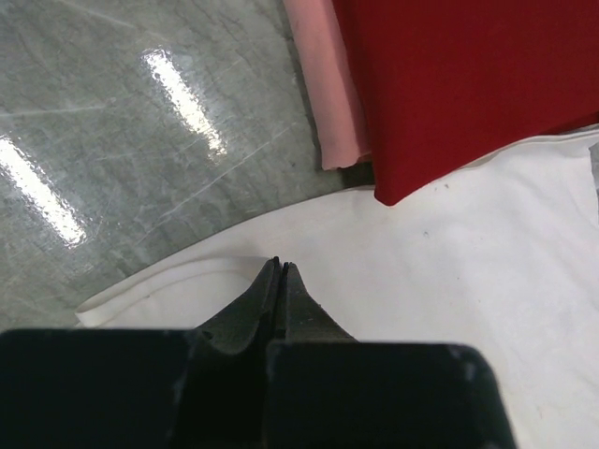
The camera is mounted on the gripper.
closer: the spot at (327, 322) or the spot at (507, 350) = the spot at (327, 322)
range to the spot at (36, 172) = 17.3cm
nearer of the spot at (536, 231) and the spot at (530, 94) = the spot at (530, 94)
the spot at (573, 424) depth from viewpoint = 33.8cm
